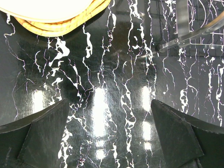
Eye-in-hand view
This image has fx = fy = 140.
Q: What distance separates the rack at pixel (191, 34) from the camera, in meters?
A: 0.249m
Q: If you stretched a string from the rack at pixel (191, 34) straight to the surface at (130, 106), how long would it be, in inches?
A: 7.3in
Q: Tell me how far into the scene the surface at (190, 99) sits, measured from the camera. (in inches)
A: 14.7in
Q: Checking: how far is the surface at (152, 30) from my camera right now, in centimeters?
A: 33.8cm
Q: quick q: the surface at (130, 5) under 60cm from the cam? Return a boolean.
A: true
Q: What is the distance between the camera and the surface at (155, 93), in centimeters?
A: 33.9cm
